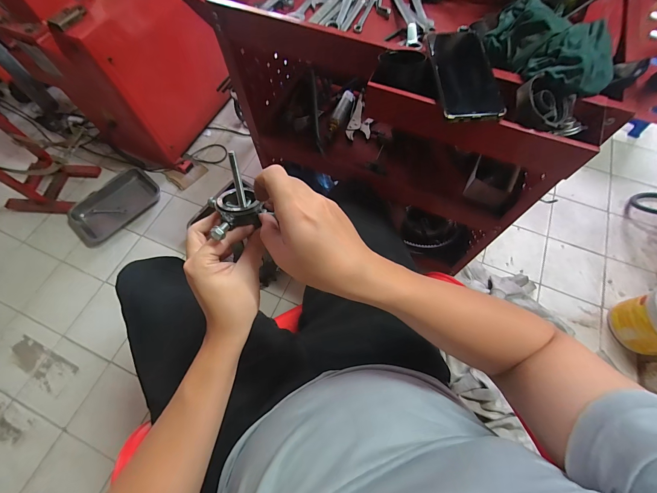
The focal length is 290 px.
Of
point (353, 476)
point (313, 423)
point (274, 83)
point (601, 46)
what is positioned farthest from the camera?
point (274, 83)

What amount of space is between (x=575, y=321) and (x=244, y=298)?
1094 mm

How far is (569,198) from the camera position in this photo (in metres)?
1.079

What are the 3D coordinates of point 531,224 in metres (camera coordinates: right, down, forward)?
(0.747, -0.081, 1.068)

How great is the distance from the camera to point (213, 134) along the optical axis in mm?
1250

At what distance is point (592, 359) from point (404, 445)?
188 mm

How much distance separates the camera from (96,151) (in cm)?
121.9

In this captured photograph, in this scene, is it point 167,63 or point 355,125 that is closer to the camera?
point 355,125

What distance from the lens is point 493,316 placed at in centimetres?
29.7

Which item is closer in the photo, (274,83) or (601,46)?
(601,46)

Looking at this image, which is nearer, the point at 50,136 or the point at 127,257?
the point at 127,257

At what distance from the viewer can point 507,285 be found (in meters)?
0.947

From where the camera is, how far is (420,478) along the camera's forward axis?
214mm

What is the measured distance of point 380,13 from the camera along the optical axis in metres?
0.535

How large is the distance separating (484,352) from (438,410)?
0.265 feet

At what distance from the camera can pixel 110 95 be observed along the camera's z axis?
0.900m

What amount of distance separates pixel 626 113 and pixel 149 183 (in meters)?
1.319

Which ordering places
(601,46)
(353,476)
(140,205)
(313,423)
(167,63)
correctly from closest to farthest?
(353,476)
(313,423)
(601,46)
(167,63)
(140,205)

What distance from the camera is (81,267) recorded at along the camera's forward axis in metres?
1.032

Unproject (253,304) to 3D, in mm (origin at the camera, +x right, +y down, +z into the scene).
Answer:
(-74, 58, 287)

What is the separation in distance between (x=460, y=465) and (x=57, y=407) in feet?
3.766

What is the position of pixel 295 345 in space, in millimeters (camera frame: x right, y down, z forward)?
(-51, 151, 440)

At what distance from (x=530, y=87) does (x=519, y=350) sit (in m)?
0.302
